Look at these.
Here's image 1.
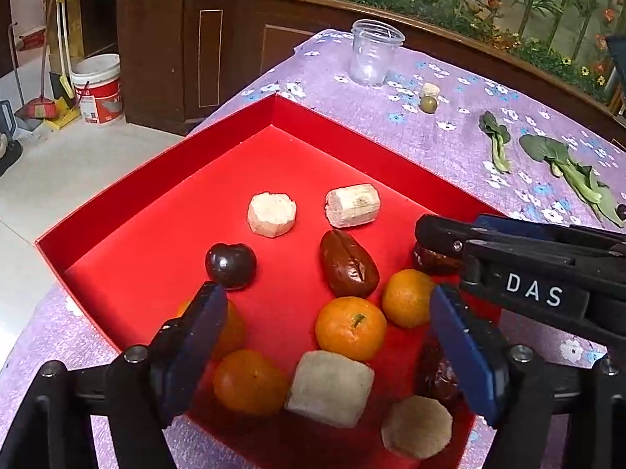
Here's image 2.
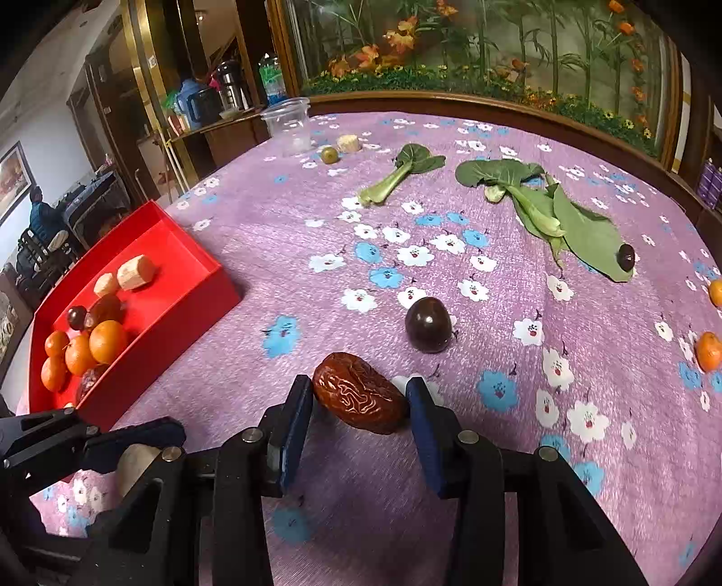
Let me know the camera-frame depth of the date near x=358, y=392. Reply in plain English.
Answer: The date near x=358, y=392 sits about 10.8 cm away.
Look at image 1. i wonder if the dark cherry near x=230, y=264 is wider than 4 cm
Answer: No.
